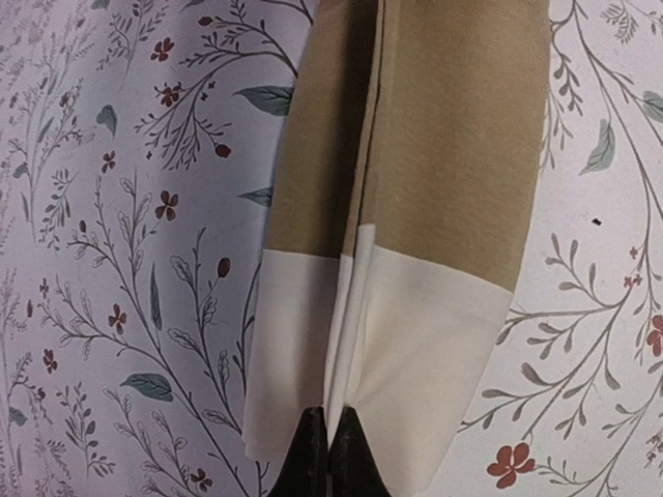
Q: If I'm looking through this camera, how far away is point x=338, y=266? In inches, please.
A: 4.4 inches
Q: How far would I have to move to get from point x=220, y=20 to point x=507, y=240 in a straight line? In inches, please.
A: 6.7 inches
Q: What's the distance to point x=135, y=176 from the camera position? In inches, please.
A: 6.1 inches
